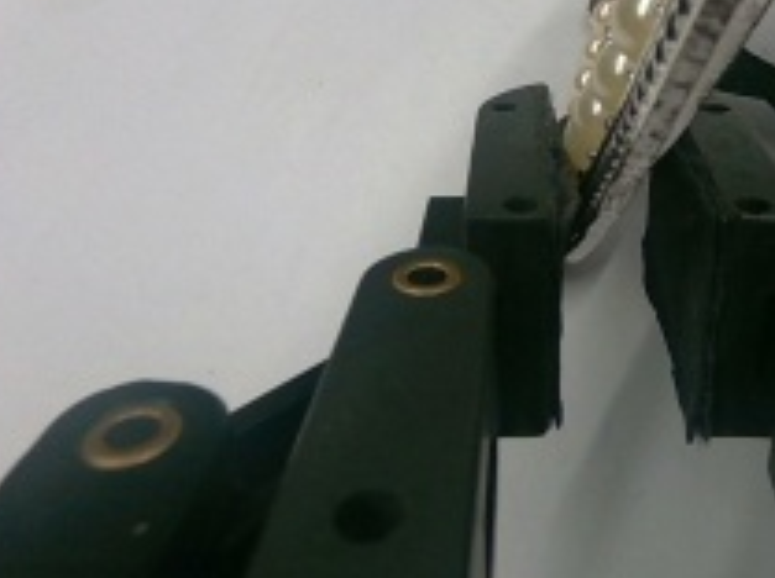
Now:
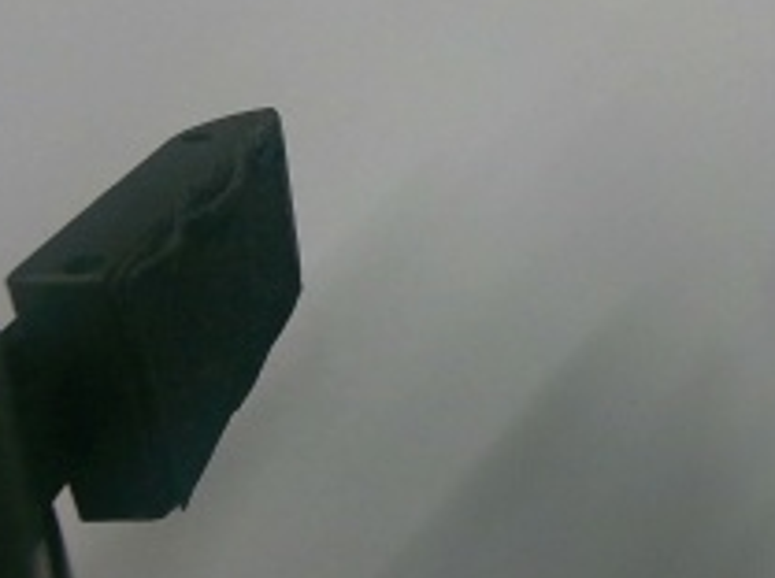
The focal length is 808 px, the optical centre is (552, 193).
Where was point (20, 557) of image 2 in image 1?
on the gripper
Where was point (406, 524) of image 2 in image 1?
out of view
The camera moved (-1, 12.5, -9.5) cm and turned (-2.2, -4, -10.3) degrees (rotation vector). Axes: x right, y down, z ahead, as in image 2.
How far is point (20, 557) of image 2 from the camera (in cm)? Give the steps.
In image 1: it moves with the camera, so can't triangulate
Depth by eye: about 4.9 cm
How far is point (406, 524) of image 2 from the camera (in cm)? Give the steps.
In image 1: out of view, so can't triangulate
Depth by eye: about 12.2 cm
